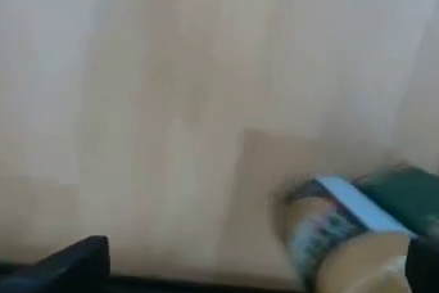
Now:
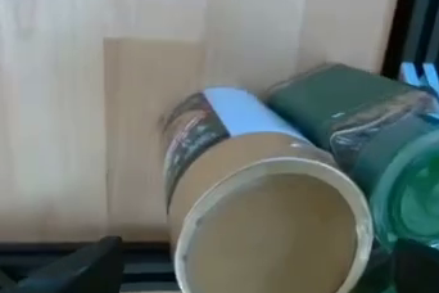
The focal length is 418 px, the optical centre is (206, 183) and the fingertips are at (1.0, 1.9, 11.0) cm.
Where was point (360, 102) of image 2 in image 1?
out of view
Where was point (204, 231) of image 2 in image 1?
out of view
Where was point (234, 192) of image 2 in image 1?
[382, 279]
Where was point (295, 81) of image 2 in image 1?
[382, 177]
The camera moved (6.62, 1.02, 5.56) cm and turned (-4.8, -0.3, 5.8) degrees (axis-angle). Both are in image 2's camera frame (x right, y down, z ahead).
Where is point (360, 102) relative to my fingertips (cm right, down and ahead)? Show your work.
Match in image 1: out of view, so can't triangulate
Estimated depth ≈ 14.4 cm
Right of the camera = (x - centre x) · depth / focal length = (360 - 206) · 14.4 / 418 = 5.3 cm
Down from the camera = (y - centre y) · depth / focal length = (102 - 183) · 14.4 / 418 = -2.8 cm
From the fingertips = (right, down, depth) - fingertips = (5.3, -2.8, 14.4) - (1.0, 1.9, 11.0) = (4.3, -4.7, 3.4) cm
Is that point where the fingertips would close? no
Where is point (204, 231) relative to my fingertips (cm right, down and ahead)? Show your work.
Match in image 1: out of view, so can't triangulate
Estimated depth ≈ 11.2 cm
Right of the camera = (x - centre x) · depth / focal length = (204 - 206) · 11.2 / 418 = -0.1 cm
Down from the camera = (y - centre y) · depth / focal length = (231 - 183) · 11.2 / 418 = 1.3 cm
From the fingertips = (right, down, depth) - fingertips = (-0.1, 1.3, 11.2) - (1.0, 1.9, 11.0) = (-1.1, -0.6, 0.2) cm
Is that point where the fingertips would close? yes
